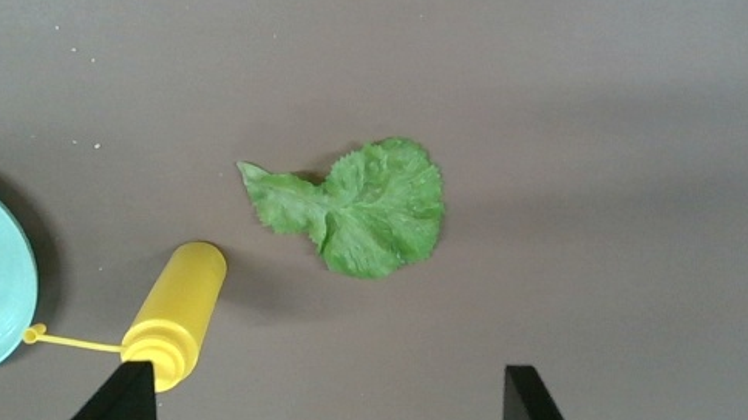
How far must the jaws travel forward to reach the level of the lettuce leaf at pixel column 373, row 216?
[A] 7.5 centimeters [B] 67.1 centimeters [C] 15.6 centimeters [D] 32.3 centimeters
[D]
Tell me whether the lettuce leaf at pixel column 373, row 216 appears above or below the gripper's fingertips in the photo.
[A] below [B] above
[B]
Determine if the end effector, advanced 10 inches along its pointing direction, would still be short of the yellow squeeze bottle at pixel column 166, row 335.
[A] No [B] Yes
[A]
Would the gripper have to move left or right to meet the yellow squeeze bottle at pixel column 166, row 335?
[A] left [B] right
[A]
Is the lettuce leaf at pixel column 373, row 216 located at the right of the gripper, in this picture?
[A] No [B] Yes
[B]
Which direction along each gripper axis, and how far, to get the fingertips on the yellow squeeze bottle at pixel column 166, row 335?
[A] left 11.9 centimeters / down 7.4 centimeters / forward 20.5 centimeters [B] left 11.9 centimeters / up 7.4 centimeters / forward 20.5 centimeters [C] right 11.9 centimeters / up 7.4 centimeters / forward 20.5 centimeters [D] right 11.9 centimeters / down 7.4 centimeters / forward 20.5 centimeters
[A]
